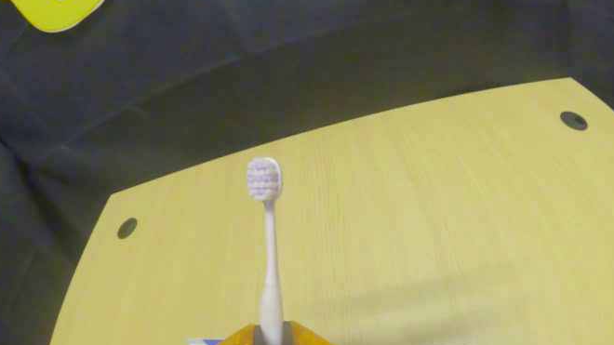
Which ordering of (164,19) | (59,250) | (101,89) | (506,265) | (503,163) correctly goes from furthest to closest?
1. (59,250)
2. (101,89)
3. (164,19)
4. (503,163)
5. (506,265)

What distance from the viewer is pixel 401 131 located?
48.7 centimetres

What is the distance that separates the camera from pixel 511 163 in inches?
13.94

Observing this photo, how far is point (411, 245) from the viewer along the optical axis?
1.034ft

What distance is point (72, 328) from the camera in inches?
12.94

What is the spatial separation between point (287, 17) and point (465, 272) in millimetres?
461

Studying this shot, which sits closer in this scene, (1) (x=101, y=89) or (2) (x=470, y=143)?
(2) (x=470, y=143)

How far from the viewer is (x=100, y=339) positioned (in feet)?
1.002

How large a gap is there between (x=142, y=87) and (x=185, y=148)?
18.8cm

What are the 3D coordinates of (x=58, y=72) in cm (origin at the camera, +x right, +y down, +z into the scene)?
(-52.0, -28.7, 47.7)

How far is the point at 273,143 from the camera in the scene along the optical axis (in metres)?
0.583

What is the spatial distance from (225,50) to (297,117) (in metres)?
0.194

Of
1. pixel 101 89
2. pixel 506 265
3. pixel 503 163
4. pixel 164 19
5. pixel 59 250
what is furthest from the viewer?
pixel 59 250

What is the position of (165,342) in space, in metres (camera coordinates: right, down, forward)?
(-0.172, 0.236, 0.295)

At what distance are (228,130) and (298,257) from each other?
369 mm

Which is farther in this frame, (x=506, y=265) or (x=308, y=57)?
(x=308, y=57)

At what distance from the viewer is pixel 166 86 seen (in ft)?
1.760

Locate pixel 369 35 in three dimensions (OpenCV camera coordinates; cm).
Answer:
(10.8, -25.5, 45.2)

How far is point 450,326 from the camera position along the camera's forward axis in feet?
0.747

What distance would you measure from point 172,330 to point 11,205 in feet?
2.160

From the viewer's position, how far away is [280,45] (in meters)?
0.472

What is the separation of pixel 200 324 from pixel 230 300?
0.051 meters
